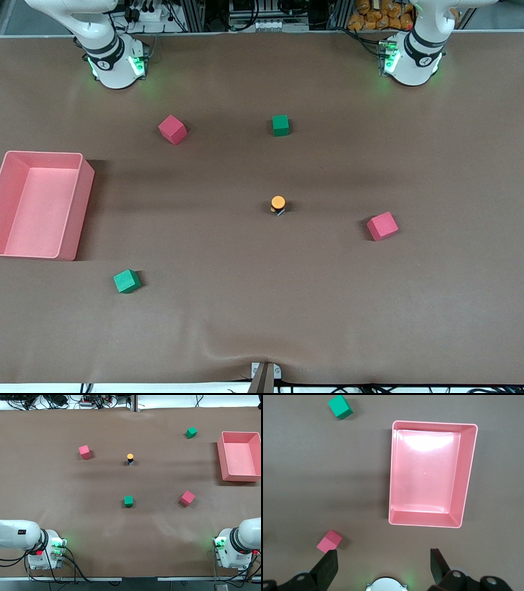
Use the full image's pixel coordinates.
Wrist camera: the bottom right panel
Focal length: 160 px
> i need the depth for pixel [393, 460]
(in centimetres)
51.0 cm
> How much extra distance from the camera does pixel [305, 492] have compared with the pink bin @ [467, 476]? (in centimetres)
12.8 cm
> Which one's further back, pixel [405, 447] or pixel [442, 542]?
pixel [442, 542]
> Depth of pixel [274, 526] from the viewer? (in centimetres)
66.1 cm
